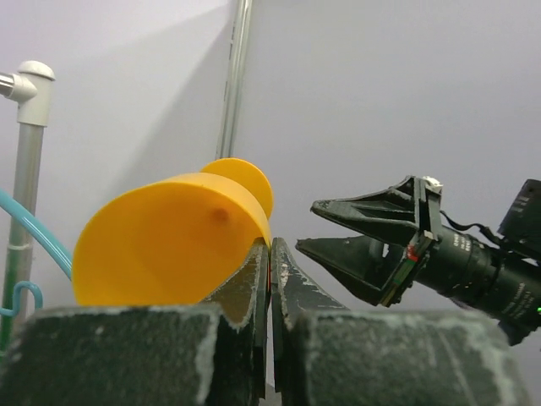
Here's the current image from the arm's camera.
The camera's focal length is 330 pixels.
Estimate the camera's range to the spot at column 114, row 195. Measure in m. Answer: 0.642m
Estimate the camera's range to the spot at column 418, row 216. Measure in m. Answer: 0.260m
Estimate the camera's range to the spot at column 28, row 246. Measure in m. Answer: 0.347m
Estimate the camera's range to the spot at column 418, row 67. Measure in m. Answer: 0.636m
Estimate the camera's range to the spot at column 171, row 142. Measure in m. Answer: 0.736m
